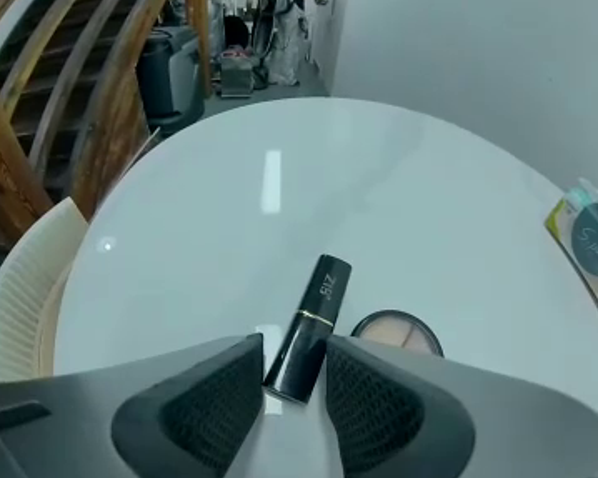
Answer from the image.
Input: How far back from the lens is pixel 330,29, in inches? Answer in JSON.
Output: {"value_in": 85.7}
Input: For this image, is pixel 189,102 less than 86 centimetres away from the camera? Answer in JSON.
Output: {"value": false}
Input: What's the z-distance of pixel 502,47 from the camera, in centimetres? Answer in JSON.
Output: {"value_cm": 38.5}
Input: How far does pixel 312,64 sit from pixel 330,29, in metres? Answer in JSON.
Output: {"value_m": 1.213}
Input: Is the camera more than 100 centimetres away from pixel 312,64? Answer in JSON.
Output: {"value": true}
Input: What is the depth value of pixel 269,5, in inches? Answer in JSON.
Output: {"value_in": 67.6}
